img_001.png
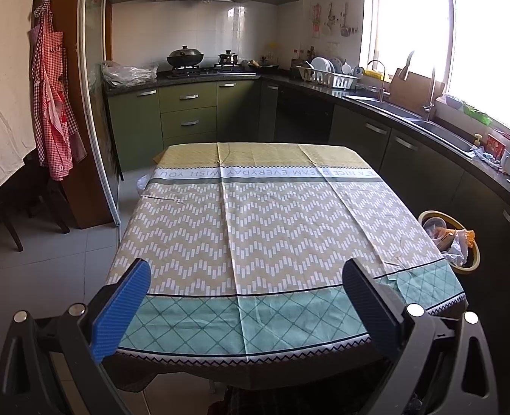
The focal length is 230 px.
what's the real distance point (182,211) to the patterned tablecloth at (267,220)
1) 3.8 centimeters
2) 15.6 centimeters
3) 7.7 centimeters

2

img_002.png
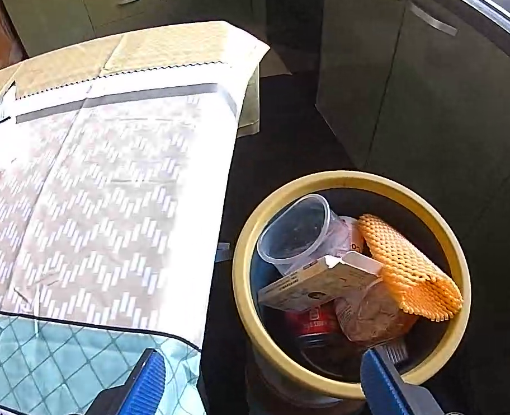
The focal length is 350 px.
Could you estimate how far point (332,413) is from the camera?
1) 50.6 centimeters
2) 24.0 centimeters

1

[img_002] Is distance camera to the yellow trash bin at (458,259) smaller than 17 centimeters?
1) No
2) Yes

1

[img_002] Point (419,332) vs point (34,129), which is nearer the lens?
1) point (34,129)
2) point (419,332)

2

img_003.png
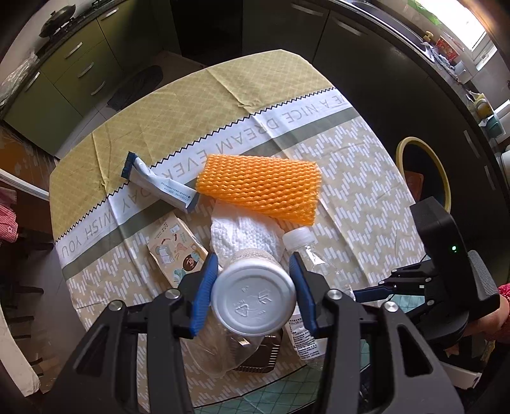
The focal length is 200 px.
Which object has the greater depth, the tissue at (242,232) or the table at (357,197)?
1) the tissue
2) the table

2

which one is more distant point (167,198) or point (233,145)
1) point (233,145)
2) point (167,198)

1

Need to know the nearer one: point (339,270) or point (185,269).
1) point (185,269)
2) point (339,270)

1

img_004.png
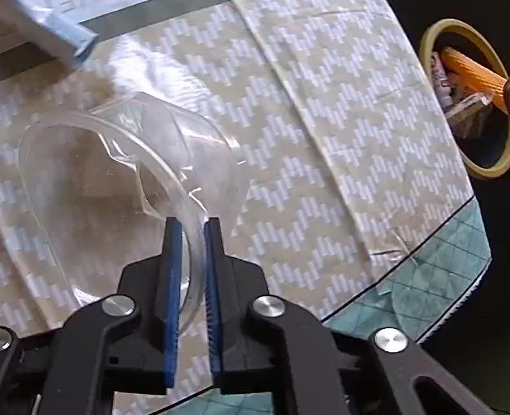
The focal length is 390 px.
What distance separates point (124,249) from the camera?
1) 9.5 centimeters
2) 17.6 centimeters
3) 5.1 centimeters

2

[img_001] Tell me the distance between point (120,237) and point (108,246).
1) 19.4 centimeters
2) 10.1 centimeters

2

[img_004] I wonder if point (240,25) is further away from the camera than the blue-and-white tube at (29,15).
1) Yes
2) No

1

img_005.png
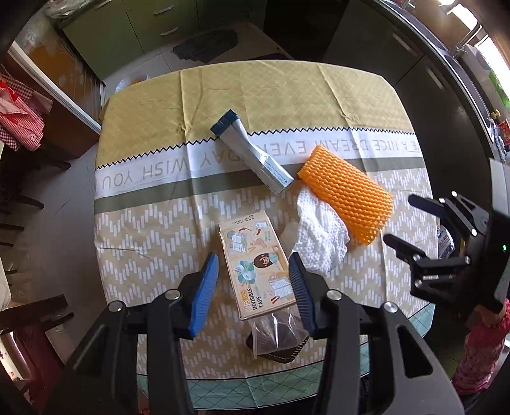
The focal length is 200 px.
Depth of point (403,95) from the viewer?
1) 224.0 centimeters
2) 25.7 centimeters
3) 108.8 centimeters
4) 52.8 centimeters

4

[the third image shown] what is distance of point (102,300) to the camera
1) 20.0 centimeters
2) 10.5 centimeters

1

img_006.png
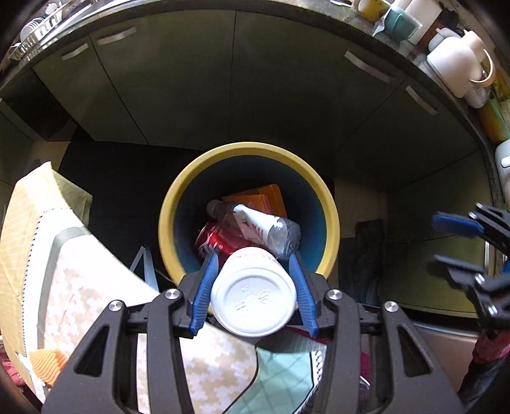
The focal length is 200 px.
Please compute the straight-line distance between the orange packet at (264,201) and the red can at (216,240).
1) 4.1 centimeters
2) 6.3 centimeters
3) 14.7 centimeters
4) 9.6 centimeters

4

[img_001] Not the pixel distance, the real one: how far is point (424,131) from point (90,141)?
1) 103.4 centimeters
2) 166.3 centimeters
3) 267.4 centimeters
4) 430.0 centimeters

2

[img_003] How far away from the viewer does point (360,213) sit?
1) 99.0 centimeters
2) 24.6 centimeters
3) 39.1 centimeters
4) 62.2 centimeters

2

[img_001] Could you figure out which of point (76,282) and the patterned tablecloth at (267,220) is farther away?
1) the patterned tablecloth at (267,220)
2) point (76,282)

2

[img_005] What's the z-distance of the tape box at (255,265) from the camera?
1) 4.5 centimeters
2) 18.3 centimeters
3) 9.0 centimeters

2

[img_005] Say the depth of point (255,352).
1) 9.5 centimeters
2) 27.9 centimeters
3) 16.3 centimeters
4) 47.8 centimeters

3

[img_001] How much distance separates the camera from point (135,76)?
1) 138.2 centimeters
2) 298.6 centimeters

1

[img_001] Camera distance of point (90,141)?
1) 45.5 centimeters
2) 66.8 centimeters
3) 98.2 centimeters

3

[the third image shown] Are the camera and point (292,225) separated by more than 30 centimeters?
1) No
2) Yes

1

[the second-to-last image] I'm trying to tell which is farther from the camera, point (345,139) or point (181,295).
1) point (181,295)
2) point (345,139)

2

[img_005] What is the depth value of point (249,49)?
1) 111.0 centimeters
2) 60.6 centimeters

1

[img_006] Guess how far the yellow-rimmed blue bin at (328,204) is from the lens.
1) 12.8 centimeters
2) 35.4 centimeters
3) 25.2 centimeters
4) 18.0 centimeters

3

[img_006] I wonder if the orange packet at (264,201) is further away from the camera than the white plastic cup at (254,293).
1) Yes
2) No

1

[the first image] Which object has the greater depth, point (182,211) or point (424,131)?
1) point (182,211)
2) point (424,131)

2

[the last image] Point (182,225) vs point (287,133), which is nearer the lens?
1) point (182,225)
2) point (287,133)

1

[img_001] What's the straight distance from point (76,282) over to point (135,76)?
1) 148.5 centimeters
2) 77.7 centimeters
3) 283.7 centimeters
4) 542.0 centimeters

1

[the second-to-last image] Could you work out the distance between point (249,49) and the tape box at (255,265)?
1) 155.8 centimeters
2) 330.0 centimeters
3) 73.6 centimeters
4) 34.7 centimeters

1

